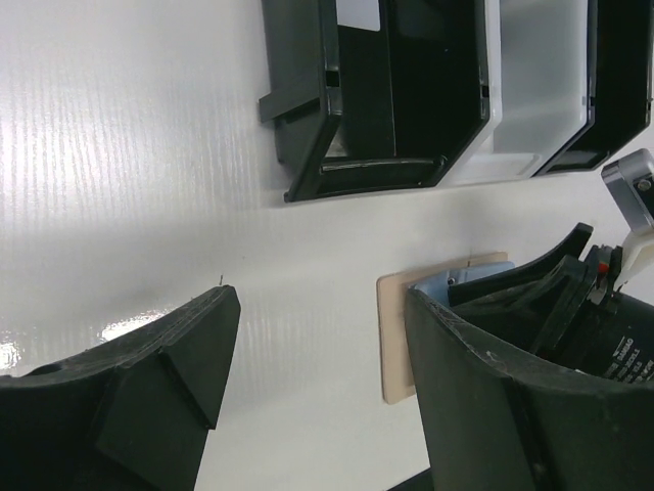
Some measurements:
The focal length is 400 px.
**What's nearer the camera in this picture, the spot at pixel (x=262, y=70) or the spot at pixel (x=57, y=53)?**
The spot at pixel (x=57, y=53).

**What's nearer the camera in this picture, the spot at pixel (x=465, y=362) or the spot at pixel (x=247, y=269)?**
The spot at pixel (x=465, y=362).

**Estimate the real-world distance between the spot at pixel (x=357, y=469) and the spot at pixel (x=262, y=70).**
297 mm.

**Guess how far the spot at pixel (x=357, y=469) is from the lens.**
313 mm.

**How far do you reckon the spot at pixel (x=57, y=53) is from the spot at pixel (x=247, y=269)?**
145 mm.

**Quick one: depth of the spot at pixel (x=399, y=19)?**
280 mm.

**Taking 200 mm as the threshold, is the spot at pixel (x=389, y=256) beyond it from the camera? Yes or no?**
Yes.

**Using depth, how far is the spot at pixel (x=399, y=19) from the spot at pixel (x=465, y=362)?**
273 mm.

